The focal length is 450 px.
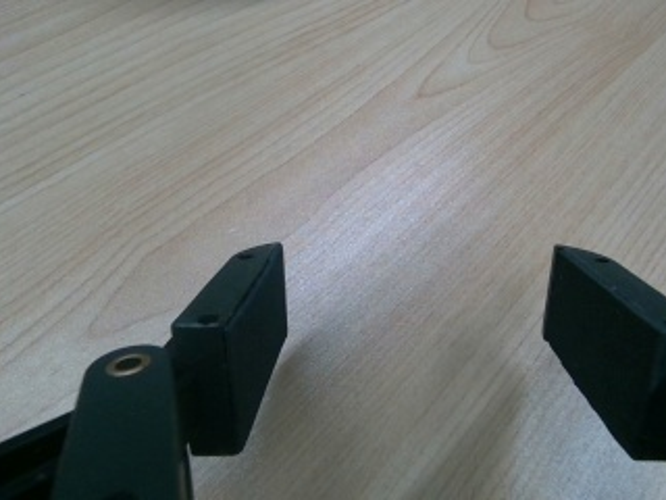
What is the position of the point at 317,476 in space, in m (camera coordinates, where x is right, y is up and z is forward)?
(-0.003, -0.049, 0.098)

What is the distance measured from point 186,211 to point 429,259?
7.2 centimetres

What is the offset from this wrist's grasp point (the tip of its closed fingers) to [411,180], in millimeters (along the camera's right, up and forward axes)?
(5, 30, 30)

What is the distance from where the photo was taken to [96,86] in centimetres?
16.5

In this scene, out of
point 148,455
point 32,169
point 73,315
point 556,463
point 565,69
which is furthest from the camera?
point 565,69

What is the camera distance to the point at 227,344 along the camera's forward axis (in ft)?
0.22

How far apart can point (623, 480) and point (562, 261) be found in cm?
5.4

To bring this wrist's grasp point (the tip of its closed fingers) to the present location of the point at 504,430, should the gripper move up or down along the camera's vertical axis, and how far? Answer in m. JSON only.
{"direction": "down", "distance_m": 0.034}

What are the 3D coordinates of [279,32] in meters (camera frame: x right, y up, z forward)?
(-0.021, 0.088, 0.184)

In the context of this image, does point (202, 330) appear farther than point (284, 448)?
No

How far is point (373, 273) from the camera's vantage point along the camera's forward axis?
0.12 meters

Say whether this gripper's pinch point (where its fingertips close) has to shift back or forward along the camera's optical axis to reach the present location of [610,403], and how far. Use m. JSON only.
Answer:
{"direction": "back", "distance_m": 0.039}

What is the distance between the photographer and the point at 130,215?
13.5cm

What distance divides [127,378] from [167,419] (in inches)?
0.45

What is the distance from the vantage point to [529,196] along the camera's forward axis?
5.44 inches

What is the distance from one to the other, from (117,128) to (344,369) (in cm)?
11.0

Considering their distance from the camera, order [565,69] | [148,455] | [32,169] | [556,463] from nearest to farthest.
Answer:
1. [148,455]
2. [556,463]
3. [32,169]
4. [565,69]

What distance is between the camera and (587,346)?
0.259 ft

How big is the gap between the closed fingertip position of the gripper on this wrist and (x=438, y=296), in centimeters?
1.3

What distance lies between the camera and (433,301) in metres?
0.12

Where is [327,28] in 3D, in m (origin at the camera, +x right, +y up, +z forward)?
(-0.002, 0.091, 0.186)

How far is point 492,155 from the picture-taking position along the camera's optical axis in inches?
5.82

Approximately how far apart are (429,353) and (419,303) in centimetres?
1.4

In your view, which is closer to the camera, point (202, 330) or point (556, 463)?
point (202, 330)

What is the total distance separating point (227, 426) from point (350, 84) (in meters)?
0.13

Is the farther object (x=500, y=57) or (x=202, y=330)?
(x=500, y=57)

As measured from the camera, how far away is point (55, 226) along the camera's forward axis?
13.3 centimetres
